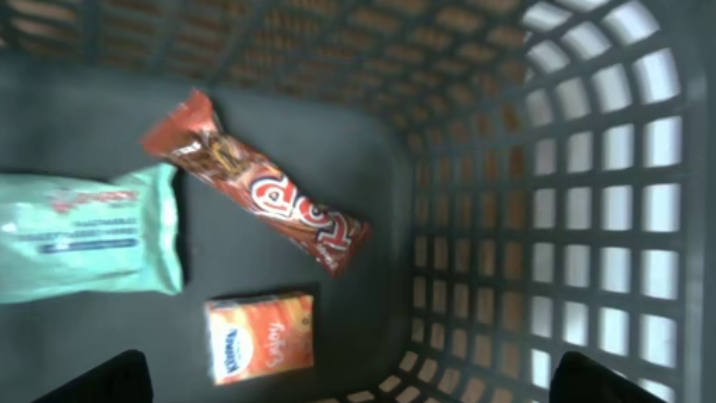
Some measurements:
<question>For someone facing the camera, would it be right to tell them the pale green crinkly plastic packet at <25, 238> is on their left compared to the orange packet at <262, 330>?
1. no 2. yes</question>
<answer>1</answer>
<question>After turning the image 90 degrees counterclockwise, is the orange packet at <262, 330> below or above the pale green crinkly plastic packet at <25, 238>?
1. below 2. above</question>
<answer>2</answer>
